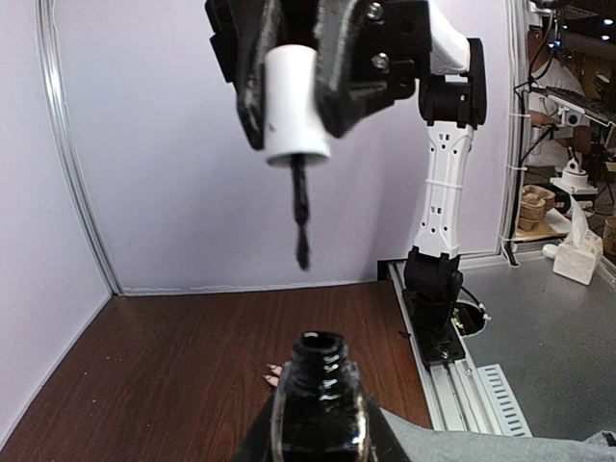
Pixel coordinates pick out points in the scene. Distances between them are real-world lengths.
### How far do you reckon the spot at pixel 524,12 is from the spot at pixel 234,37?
Around 26.5 in, point to point.

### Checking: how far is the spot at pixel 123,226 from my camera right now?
It's 27.9 in away.

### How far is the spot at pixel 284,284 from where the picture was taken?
I'd estimate 30.0 in.

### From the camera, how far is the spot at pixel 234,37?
Roughly 4.8 in.

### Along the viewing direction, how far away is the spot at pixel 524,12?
That's 17.6 in.

